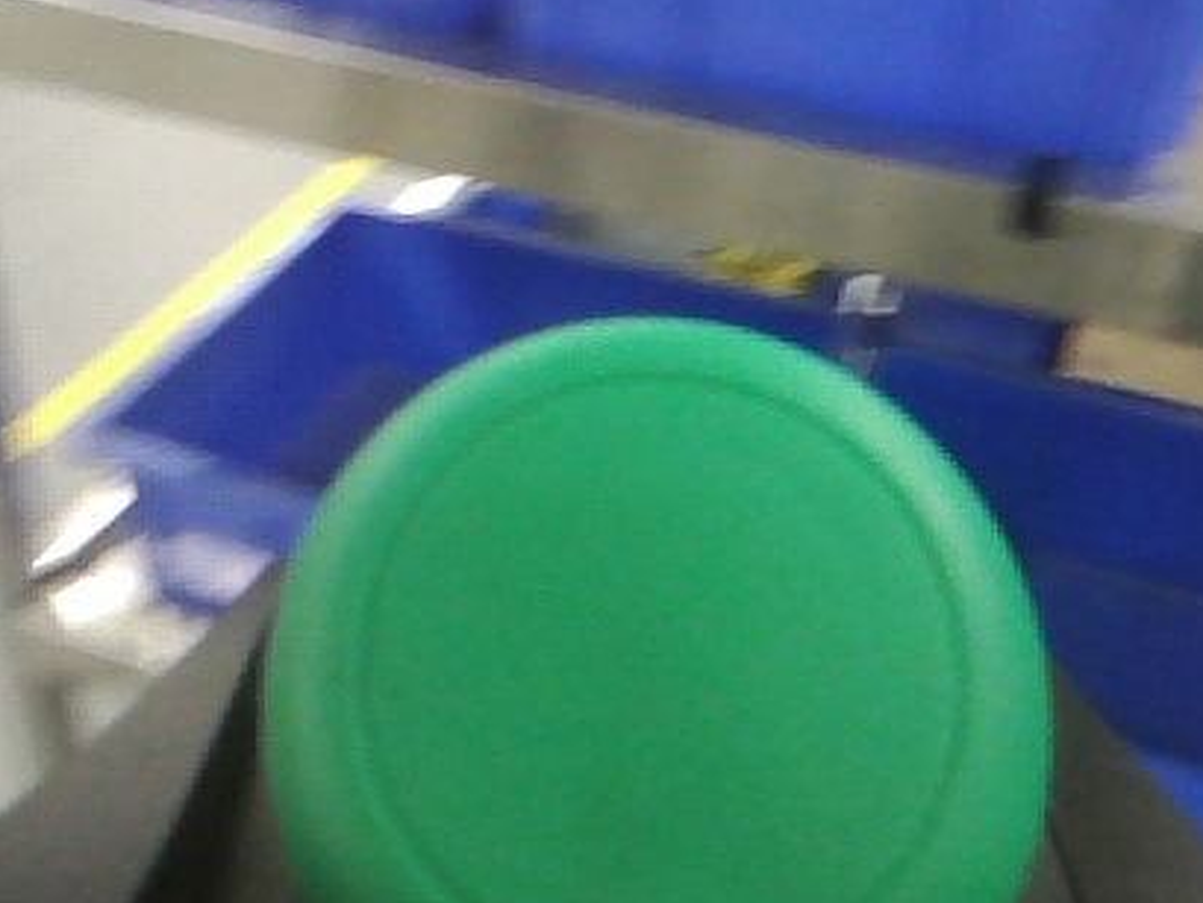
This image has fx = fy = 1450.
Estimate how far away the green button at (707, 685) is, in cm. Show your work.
True size ≈ 4.3 cm
Opposite edges: (266, 685), (1048, 685)
Apparent size = 1048 - 266 = 782 px
Depth = focal length × true size / apparent size = 1450 × 4.3 / 782 = 8.0 cm
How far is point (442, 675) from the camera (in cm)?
7.8
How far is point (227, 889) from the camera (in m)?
0.089
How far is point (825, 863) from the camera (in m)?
0.074
